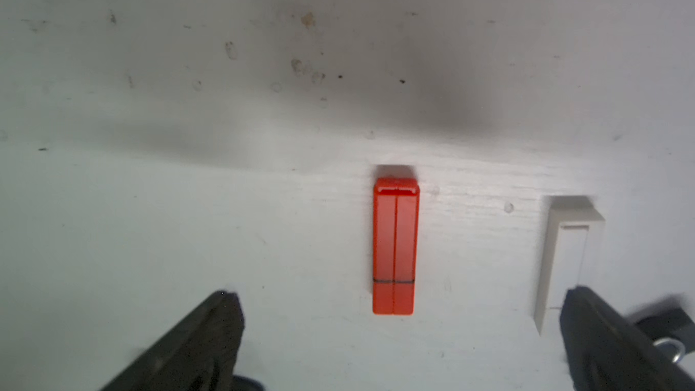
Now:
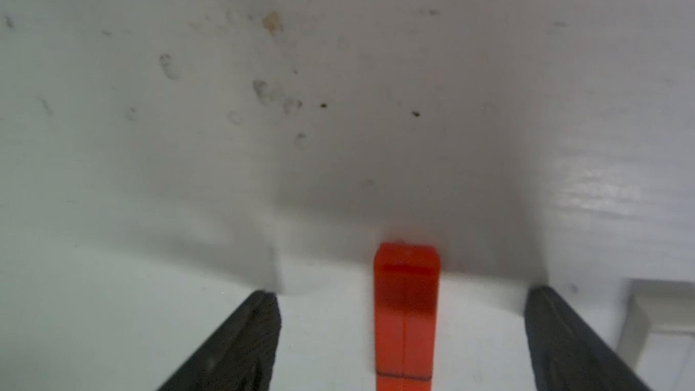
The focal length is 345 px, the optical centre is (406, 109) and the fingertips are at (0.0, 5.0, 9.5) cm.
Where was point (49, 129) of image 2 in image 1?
[130, 99]
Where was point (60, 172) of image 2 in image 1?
[133, 133]
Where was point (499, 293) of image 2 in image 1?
[461, 212]
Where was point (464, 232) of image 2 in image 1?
[436, 166]
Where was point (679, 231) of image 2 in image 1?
[574, 158]
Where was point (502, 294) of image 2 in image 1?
[464, 212]
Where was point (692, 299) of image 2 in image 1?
[586, 205]
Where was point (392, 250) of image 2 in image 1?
[386, 182]
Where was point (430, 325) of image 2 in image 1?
[414, 239]
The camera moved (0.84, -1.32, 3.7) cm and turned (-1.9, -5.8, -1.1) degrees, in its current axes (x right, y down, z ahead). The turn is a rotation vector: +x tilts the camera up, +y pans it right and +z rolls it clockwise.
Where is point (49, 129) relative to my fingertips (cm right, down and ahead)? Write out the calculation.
Match in image 1: (130, 99)
Lens distortion: small
Without the rotation = (130, 99) rotated by (1.9, 5.8, 1.1) degrees = (183, 84)
Disparity in x = 183 - 49 = 134 px
Pixels from centre = 183 - 406 = -223 px
Depth = (focal length × move right - pixels from centre × move ahead) / disparity = (345 × 0.84 - (-223) × 3.7) / 134 = (289.8 - (-825.1)) / 134 = 1114.9 / 134 = 8.3 cm
Right of the camera = (x - centre x) × depth / focal length = (49 - 406) × 8.3 / 345 = -8.6 cm
Down from the camera = (y - centre y) × depth / focal length = (129 - 109) × 8.3 / 345 = 0.5 cm
From the fingertips = (right, down, depth) - fingertips = (-8.6, 0.5, 8.3) - (0.0, 5.0, 9.5) = (-8.6, -4.5, -1.2) cm
Between the fingers? no
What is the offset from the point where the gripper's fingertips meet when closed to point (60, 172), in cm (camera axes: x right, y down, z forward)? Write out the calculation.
Match in image 1: (133, 133)
Lens distortion: small
Without the rotation = (133, 133) rotated by (1.9, 5.8, 1.1) degrees = (186, 116)
Disparity in x = 186 - 60 = 126 px
Pixels from centre = 186 - 406 = -220 px
Depth = (focal length × move right - pixels from centre × move ahead) / disparity = (345 × 0.84 - (-220) × 3.7) / 126 = (289.8 - (-814)) / 126 = 1103.8 / 126 = 8.8 cm
Right of the camera = (x - centre x) × depth / focal length = (60 - 406) × 8.8 / 345 = -8.8 cm
Down from the camera = (y - centre y) × depth / focal length = (172 - 109) × 8.8 / 345 = 1.6 cm
From the fingertips = (right, down, depth) - fingertips = (-8.8, 1.6, 8.8) - (0.0, 5.0, 9.5) = (-8.8, -3.4, -0.7) cm
Between the fingers? no
